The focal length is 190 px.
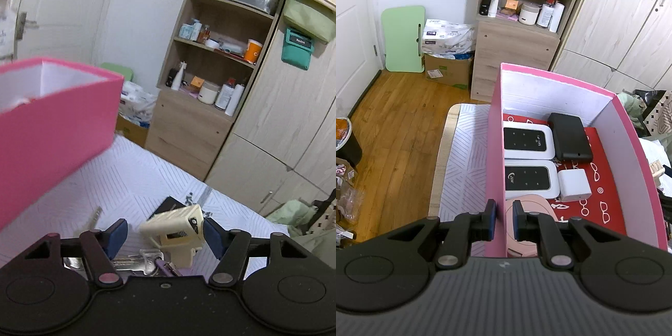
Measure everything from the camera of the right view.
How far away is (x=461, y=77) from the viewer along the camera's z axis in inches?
46.82

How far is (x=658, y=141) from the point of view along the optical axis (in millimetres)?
439

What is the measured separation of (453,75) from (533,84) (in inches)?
44.12

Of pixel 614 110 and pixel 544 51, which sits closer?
pixel 614 110

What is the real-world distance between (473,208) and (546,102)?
194 mm

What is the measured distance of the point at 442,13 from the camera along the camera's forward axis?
3.044 ft

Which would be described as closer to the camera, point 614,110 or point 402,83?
point 614,110

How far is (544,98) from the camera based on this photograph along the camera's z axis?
11.12 inches

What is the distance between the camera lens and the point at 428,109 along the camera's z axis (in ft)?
3.72

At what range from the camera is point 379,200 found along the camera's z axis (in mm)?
812

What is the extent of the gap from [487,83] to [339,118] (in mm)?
892

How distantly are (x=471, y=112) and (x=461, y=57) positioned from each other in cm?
100.7

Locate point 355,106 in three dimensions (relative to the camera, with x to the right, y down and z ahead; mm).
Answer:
(-1015, -408, 985)

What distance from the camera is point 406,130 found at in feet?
3.38

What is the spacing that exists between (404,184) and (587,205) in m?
0.88

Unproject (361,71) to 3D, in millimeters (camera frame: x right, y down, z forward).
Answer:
(-984, -659, 938)

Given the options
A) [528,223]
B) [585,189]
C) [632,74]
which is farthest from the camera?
[632,74]

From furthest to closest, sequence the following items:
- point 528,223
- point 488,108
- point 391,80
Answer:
point 391,80 → point 488,108 → point 528,223

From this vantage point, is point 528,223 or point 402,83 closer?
point 528,223

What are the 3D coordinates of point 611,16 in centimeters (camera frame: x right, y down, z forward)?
(54.2, -73.4, 61.9)

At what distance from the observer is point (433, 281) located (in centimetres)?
5.0

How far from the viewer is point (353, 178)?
0.80 metres

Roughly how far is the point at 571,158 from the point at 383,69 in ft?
5.46
